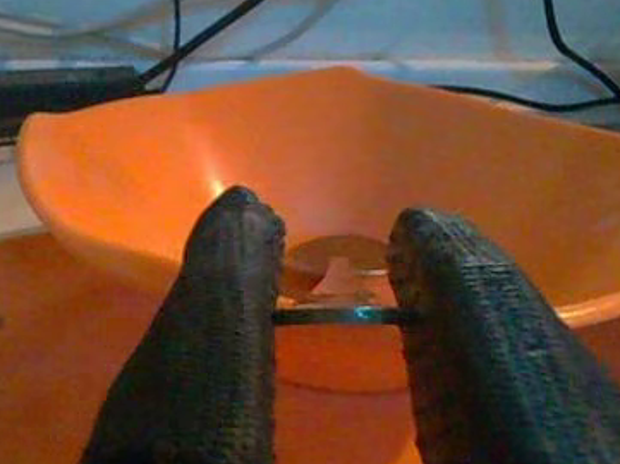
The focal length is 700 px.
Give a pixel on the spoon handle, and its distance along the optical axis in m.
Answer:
(330, 315), 0.092 m

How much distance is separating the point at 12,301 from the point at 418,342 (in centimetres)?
16.2

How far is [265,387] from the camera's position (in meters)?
0.066

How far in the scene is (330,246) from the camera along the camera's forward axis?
0.277 m

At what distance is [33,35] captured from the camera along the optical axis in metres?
0.469

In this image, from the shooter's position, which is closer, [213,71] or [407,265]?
[407,265]

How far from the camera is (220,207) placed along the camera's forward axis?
0.095m

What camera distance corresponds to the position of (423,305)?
3.37 inches

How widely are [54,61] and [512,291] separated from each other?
0.473 metres

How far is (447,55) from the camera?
547mm

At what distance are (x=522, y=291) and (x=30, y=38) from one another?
475 mm

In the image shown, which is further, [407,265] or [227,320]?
[407,265]

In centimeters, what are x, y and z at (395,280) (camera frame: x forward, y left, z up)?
(10.3, -1.2, -0.7)

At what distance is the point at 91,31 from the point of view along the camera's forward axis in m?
0.478

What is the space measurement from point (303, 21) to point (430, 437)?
46.9 centimetres

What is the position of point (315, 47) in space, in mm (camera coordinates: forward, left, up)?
(521, -3, 141)

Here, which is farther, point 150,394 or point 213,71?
point 213,71

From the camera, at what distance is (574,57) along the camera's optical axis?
1.675 feet
